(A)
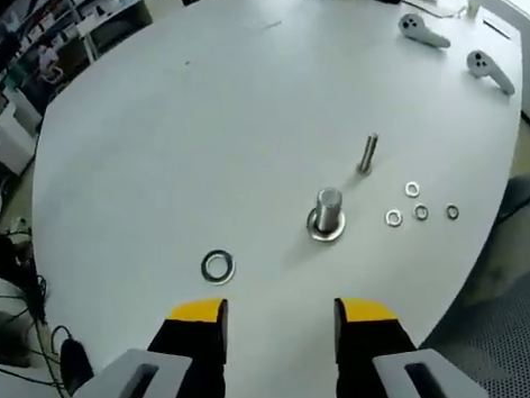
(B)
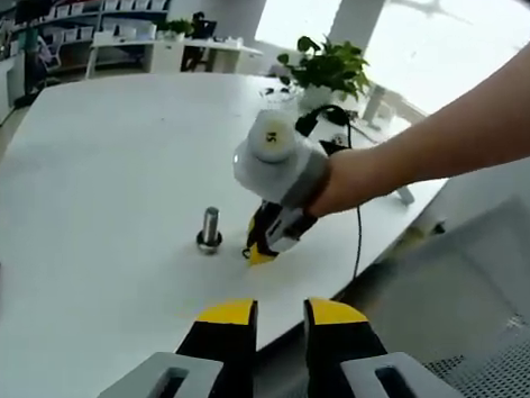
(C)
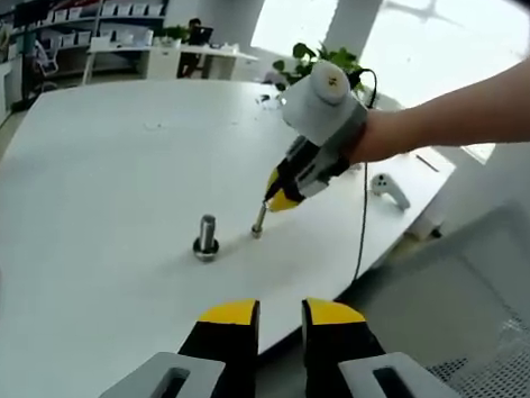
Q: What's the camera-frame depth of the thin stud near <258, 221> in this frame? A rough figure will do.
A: About 37cm.
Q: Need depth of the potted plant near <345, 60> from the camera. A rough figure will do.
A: About 91cm.
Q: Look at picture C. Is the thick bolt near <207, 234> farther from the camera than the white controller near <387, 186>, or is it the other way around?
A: The white controller.
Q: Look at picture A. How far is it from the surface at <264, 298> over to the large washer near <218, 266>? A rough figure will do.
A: About 6cm.
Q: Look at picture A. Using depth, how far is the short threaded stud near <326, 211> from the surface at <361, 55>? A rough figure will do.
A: About 36cm.
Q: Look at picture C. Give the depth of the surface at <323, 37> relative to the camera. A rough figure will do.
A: About 289cm.
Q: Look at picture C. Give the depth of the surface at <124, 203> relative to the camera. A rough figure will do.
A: About 35cm.
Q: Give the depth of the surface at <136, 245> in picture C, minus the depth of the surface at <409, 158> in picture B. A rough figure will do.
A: 12cm.
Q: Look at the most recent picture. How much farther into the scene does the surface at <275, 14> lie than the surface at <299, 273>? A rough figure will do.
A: About 312cm.
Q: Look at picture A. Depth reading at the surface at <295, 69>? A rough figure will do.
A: About 36cm.
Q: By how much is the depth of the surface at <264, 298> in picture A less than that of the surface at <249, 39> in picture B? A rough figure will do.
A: 395cm.
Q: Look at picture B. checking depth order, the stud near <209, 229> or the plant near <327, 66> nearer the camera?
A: The stud.
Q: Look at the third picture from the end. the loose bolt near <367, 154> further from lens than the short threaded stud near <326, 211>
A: Yes.
